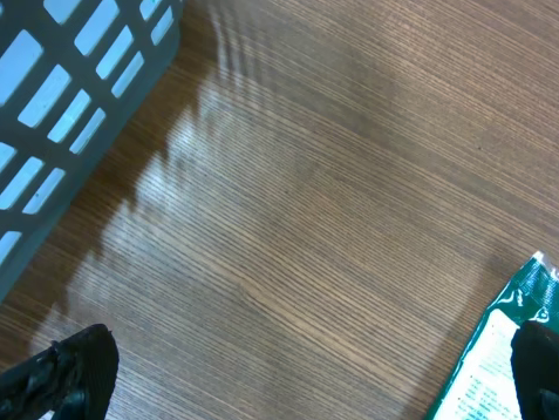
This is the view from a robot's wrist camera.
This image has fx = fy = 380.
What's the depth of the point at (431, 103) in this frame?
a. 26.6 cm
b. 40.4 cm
a
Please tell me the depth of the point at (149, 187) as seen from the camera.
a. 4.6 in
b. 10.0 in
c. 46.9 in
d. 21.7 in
b
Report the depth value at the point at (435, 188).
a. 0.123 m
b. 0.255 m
b
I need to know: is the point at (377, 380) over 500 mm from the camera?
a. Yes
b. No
b
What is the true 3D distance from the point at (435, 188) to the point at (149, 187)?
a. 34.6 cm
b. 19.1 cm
b
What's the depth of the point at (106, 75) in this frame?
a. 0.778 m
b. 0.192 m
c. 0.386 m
b
